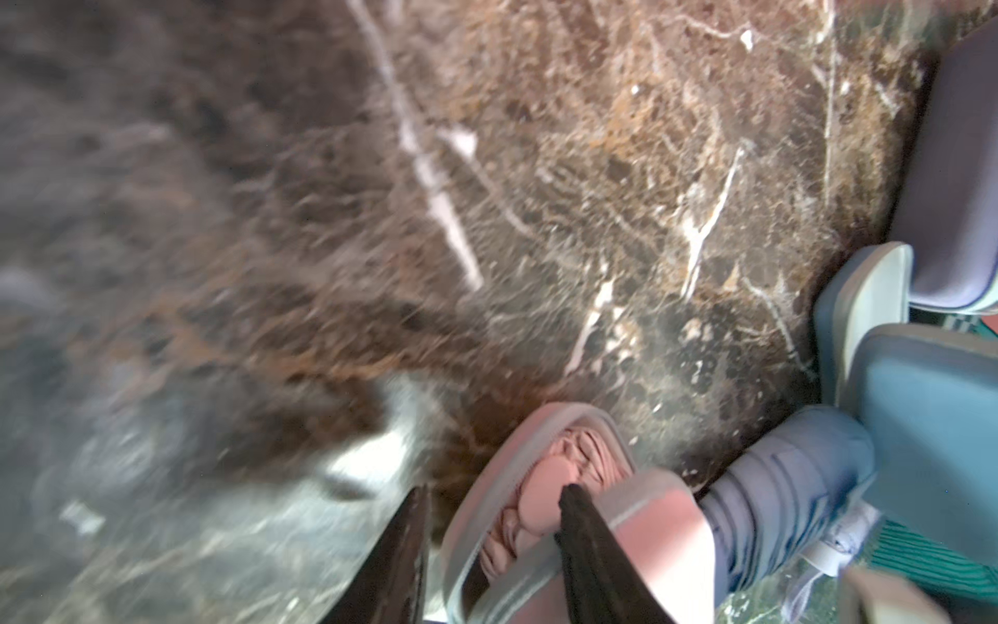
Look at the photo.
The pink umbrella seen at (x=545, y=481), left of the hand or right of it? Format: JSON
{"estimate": "right"}
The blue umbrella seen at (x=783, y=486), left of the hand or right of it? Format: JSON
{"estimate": "right"}
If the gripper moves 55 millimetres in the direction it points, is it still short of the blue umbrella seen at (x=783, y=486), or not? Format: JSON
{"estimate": true}
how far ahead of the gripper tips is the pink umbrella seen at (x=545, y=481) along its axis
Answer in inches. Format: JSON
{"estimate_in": 0.6}
